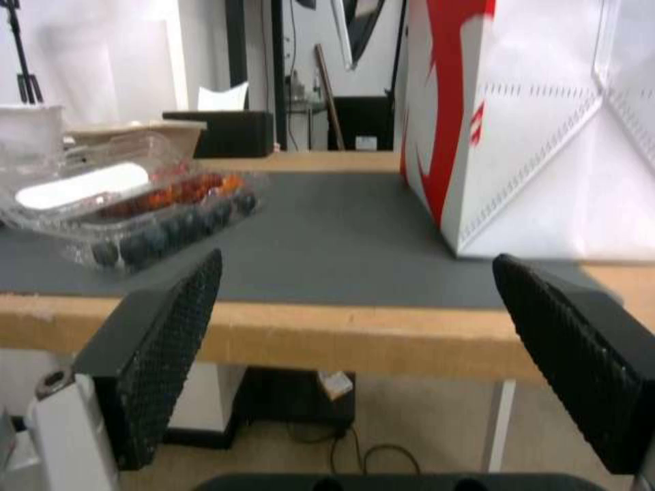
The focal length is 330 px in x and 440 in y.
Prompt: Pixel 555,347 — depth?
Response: Around 0.090m.

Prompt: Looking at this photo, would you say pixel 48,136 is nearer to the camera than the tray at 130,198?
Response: No.

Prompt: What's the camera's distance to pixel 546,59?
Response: Around 0.224m.

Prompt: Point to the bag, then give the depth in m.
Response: 532,123, 0.235m

